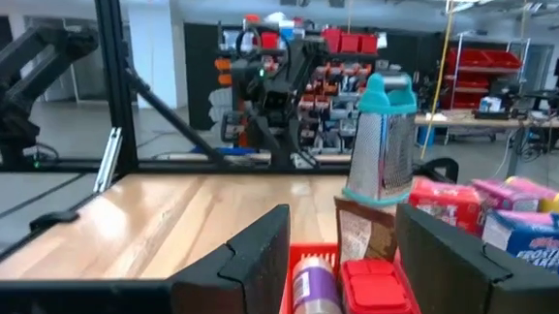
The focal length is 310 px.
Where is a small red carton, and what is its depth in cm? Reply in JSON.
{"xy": [378, 304], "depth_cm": 23.2}
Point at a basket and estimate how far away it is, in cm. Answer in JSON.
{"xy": [302, 249], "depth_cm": 35.7}
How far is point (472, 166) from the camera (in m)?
3.964
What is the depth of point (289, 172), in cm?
77.2
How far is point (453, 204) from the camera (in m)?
0.332
